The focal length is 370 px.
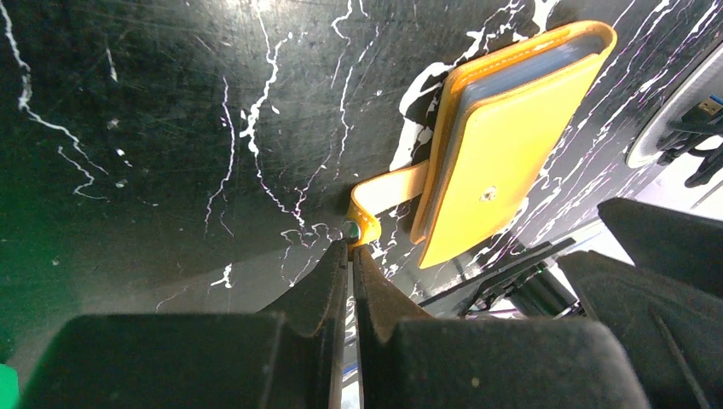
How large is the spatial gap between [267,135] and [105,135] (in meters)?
0.038

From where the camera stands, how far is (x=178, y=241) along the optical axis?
0.112 m

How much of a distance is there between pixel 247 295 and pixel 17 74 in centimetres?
11.1

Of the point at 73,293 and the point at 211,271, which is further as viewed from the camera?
the point at 211,271

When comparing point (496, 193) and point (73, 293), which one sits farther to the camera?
point (496, 193)

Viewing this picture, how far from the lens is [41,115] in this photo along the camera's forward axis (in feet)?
0.226

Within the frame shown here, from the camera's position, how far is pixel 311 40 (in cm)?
8.7

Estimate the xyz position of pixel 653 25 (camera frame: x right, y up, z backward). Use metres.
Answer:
(0.144, 0.088, -0.176)

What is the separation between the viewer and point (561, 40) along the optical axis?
131 mm

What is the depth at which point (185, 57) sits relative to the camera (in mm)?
75

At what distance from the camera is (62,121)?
71mm

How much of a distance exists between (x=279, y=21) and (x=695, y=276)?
23.5 centimetres

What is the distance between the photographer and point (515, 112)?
0.118 metres

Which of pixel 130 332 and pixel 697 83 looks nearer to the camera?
pixel 130 332

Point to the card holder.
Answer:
[504,137]

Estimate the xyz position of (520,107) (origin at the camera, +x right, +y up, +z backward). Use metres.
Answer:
(0.053, 0.032, -0.117)

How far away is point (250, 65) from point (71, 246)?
65mm

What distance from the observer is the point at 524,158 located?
0.149 m
